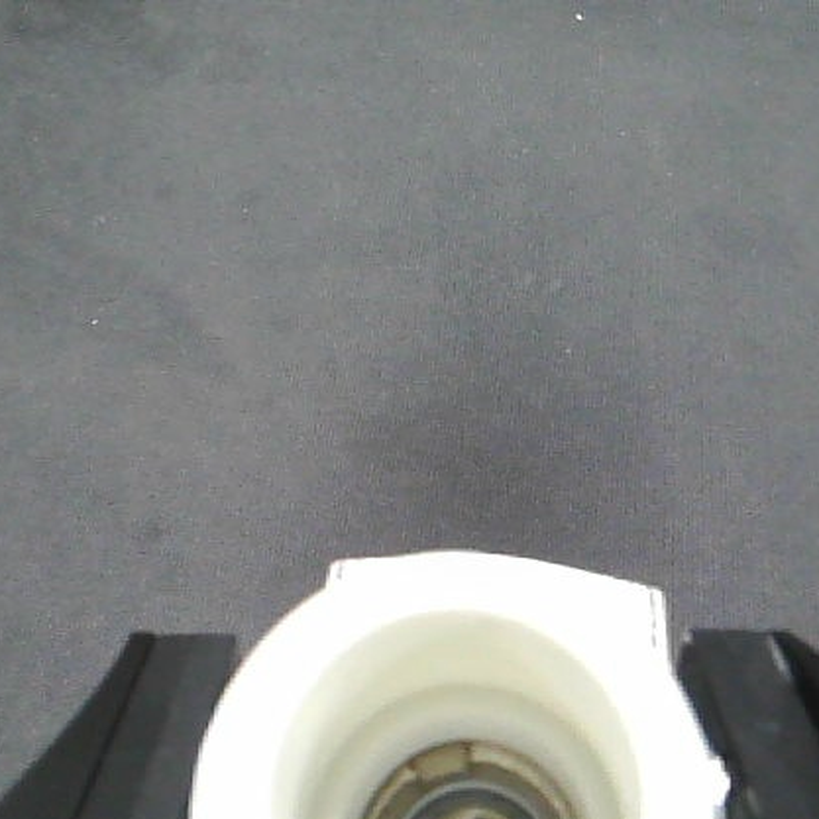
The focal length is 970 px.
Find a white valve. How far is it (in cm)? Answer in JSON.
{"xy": [456, 751], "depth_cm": 11.4}
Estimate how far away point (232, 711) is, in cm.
9.0
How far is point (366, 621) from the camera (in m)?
0.101
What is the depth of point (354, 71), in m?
0.649
